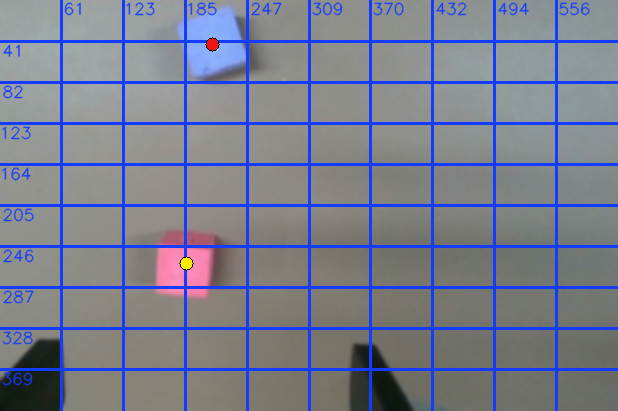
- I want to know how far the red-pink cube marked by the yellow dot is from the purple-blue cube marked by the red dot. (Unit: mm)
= 241
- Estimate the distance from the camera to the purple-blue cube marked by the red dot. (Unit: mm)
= 510
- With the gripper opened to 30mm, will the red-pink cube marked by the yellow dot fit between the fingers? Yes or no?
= No.
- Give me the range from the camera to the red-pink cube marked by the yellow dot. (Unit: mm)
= 552
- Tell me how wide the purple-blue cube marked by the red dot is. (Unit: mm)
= 62
